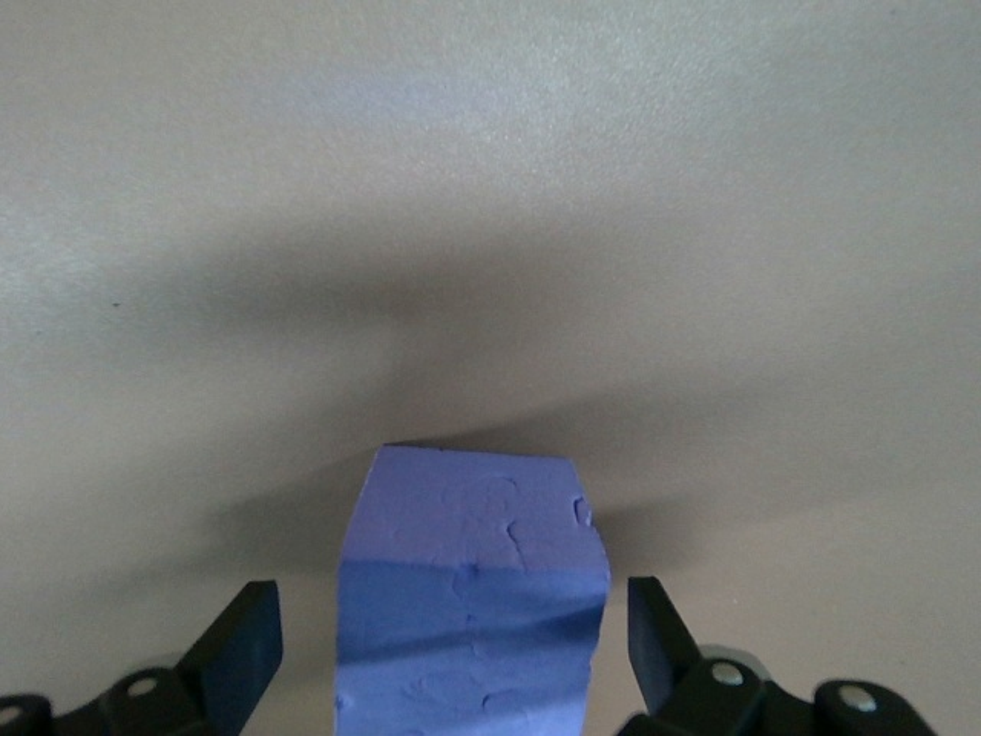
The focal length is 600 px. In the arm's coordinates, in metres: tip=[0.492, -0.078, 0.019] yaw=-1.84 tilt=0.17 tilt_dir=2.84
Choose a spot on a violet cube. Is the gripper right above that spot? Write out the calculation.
Violet cube: at (474, 607)
Where the gripper would land: (455, 586)
Error right in the image ≈ 0.007 m
Error up in the image ≈ 0.015 m (as if seen from straight overhead; perspective puts the point's pixel below the landing spot)
Image right, in the arm's axes = (cos(yaw), sin(yaw)) = (cos(-1.84), sin(-1.84)) = (-0.266, -0.964)
Image up, in the arm's axes = (-sin(yaw), cos(yaw)) = (0.964, -0.266)
Move = error right · image right + error up · image up = 0.007 · (-0.266, -0.964) + 0.015 · (0.964, -0.266) = (0.013, -0.011) m
New position = tip + move = (0.492, -0.078) + (0.013, -0.011) = (0.505, -0.089) m
Length of the move = √(0.013² + (-0.011)²) = 0.017 m
Lined up (within 0.02 m)? 0.017 < 0.02, so yes
